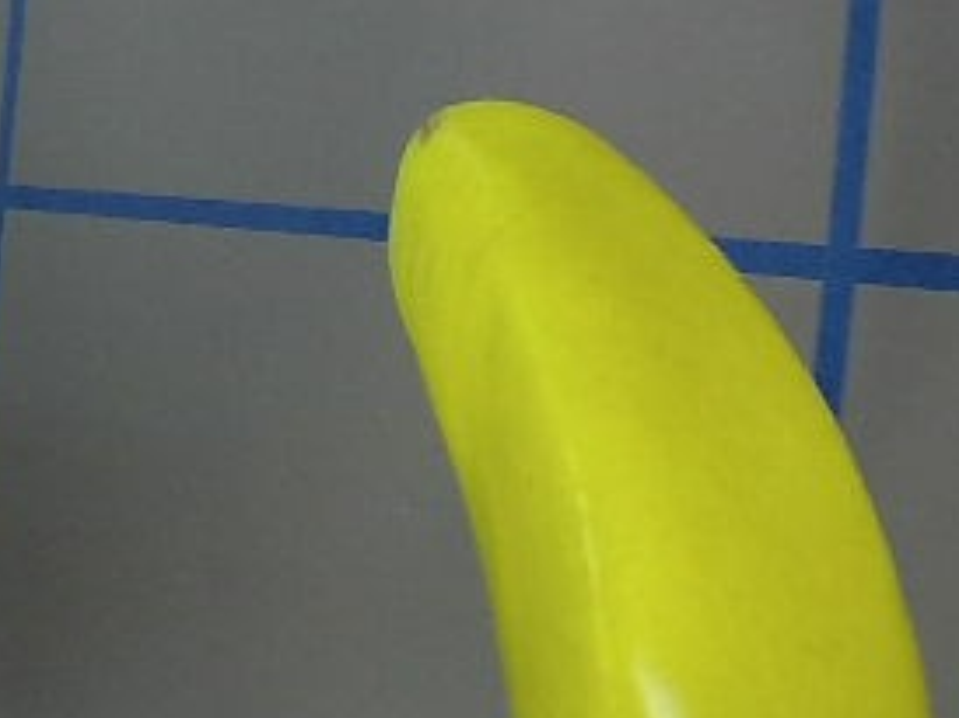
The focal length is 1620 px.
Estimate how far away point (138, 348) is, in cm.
66.0
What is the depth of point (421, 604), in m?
0.552
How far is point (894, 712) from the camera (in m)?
0.149
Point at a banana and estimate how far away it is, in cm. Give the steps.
Pixel: (694, 583)
Opposite edges: (508, 688), (909, 627)
Apparent span = √((909 - 508)² + (688 - 627)²) = 406 px
Real span ≈ 4.1 cm
Depth = focal length × real span / apparent span = 1620 × 4.1 / 406 = 16.4 cm
